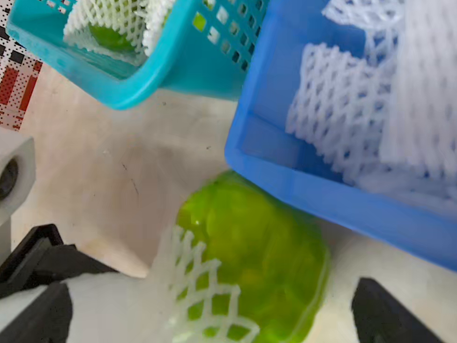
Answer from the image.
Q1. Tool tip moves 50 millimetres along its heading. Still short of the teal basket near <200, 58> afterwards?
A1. Yes

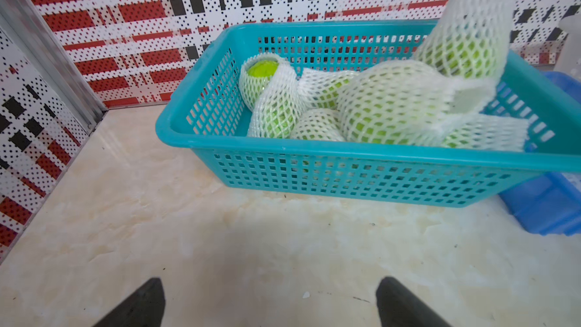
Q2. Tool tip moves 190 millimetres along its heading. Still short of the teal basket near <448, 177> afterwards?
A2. No

